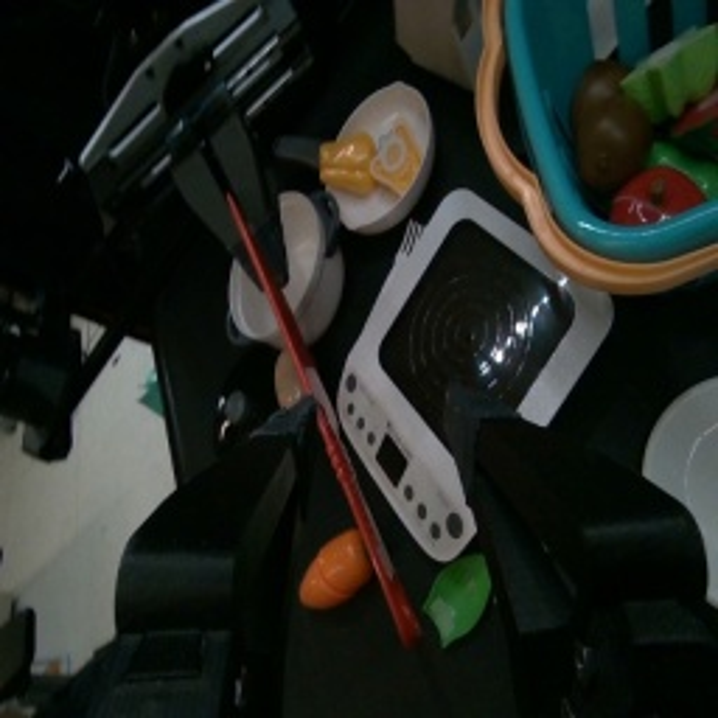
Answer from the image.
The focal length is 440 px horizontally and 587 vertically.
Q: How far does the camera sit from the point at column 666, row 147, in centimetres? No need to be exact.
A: 27 cm.
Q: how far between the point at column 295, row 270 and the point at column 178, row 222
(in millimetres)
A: 278 mm.
